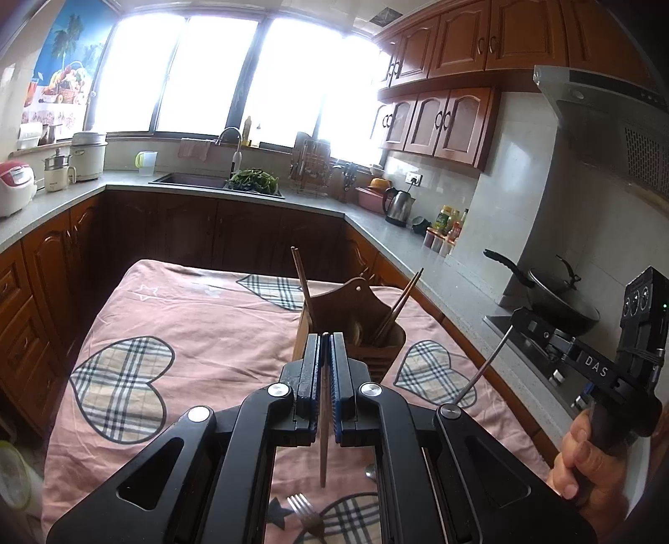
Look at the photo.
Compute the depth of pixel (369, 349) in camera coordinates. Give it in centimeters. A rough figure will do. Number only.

35

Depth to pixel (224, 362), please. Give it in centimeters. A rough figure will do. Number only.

39

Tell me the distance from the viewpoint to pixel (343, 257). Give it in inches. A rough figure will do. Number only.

56

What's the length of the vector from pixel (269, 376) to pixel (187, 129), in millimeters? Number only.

2014

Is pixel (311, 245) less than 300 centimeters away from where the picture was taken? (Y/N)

Y

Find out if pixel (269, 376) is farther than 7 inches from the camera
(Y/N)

Y

